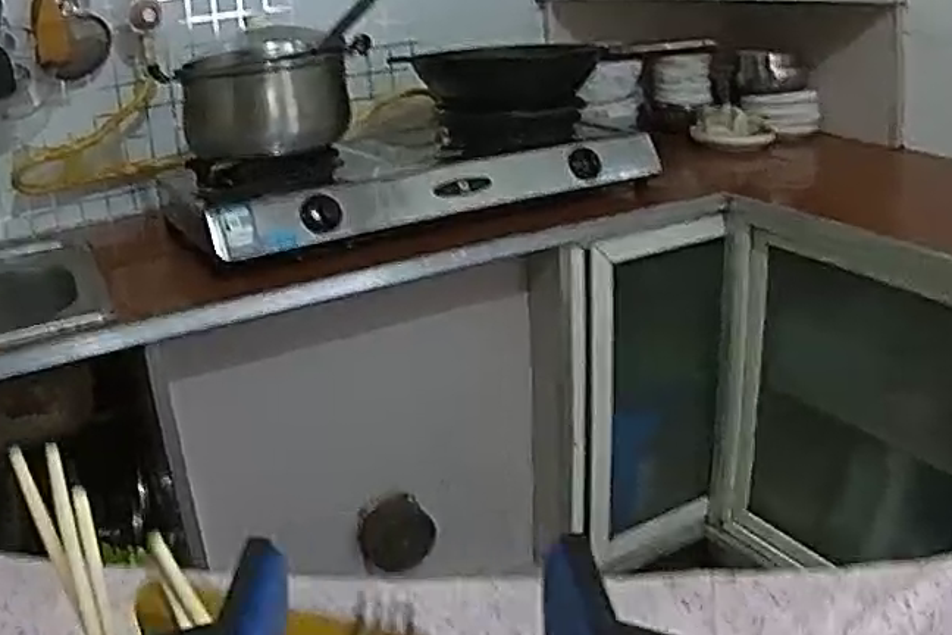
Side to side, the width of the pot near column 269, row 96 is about 16.6 centimetres.
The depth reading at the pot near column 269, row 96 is 119.5 centimetres.
